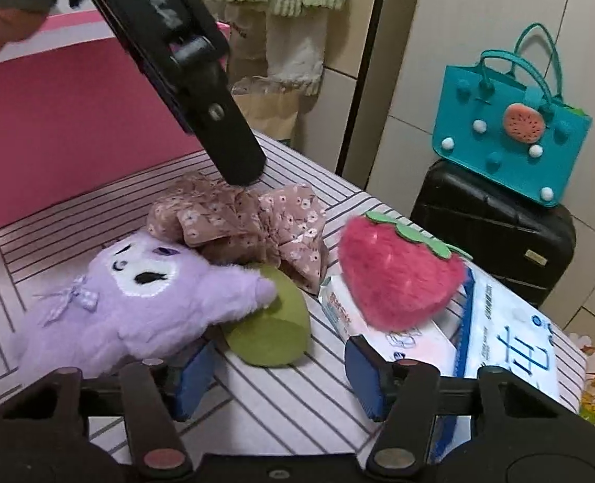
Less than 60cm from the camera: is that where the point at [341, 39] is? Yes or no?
No

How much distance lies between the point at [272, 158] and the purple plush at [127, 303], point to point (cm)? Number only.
21.9

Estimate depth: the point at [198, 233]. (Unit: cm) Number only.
15.0

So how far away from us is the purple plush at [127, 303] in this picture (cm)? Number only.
13.5

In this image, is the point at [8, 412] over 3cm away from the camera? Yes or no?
Yes

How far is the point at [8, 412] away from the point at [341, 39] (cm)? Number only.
119.5

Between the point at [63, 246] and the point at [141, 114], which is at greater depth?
point at [141, 114]

